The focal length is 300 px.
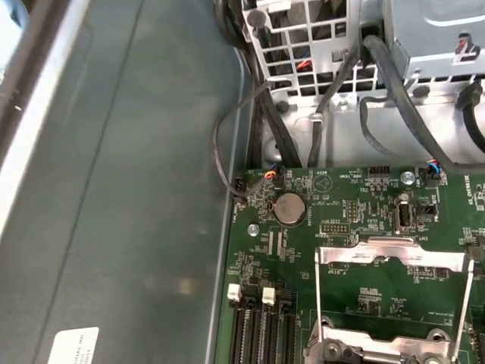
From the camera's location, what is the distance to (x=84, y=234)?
0.265 feet

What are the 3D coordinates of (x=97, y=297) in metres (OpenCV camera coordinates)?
(-0.041, 0.031, 0.084)

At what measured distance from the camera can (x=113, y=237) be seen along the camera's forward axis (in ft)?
0.293

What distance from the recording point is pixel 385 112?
0.164 m

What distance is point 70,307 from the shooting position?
0.252ft

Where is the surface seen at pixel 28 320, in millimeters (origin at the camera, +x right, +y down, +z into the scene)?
(-49, 31, 68)

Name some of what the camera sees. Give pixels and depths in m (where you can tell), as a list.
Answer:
- cpu cover [392,249]
- grey case wall [113,189]: 0.090 m
- coin battery [288,208]

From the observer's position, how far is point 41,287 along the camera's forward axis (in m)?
0.071

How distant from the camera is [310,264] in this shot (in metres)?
0.133

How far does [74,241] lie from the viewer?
0.256 feet

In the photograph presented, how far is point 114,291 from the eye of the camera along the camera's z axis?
9.0cm
